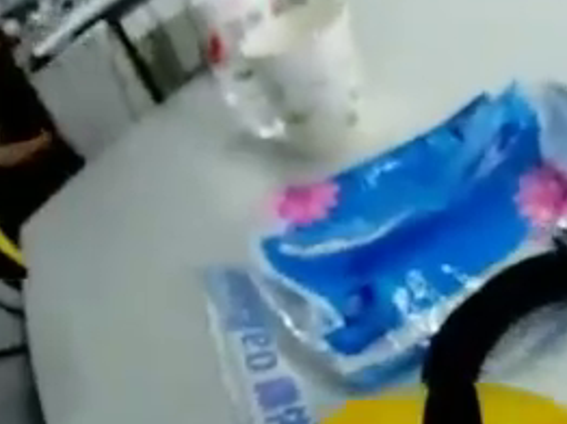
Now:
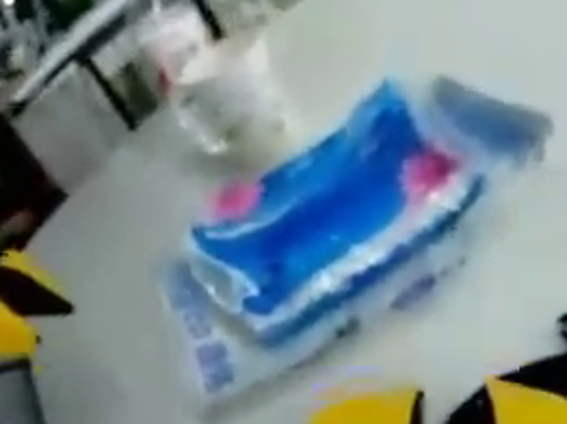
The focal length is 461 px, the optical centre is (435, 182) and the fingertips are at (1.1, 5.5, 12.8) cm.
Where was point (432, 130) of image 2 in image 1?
[559, 147]
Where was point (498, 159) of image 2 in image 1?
out of view
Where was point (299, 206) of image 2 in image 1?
[402, 225]
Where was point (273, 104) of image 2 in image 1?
[349, 91]
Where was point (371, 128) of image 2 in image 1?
[495, 139]
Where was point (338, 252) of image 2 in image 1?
[449, 285]
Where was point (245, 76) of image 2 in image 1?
[319, 55]
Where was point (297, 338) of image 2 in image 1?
[393, 386]
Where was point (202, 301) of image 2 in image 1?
[267, 327]
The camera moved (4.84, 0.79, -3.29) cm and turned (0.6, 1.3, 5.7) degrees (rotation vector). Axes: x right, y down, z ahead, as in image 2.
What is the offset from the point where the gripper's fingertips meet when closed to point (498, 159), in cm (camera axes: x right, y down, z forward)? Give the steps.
Match in image 1: out of view, so can't triangulate
Depth ~ 22.1 cm
Right of the camera = (x - centre x) * depth / focal length = (498 - 435) * 22.1 / 461 = 3.0 cm
Down from the camera = (y - centre y) * depth / focal length = (159 - 182) * 22.1 / 461 = -1.1 cm
From the fingertips = (right, down, depth) - fingertips = (3.0, -1.1, 22.1) - (1.1, 5.5, 12.8) = (1.9, -6.6, 9.3) cm
Between the fingers? no
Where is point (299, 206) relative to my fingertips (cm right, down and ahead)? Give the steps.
Match in image 1: (402, 225)
Lens distortion: small
Corrected for the turn = (402, 225) rotated by (-0.6, -1.3, -5.7) degrees = (396, 234)
Shift in x = 396 - 299 = 97 px
Pixels from centre = 396 - 435 = -39 px
Depth = (focal length * move right - pixels from centre * move ahead) / shift = (461 * 4.84 - (-39) * (-3.29)) / 97 = (2231.24 - 128.31) / 97 = 2102.93 / 97 = 21.7 cm
Right of the camera ~ -6.6 cm
Down from the camera ~ 1.2 cm
From the fingertips = (right, down, depth) - fingertips = (-6.6, 1.2, 21.7) - (1.1, 5.5, 12.8) = (-7.7, -4.3, 8.9) cm
Between the fingers? no
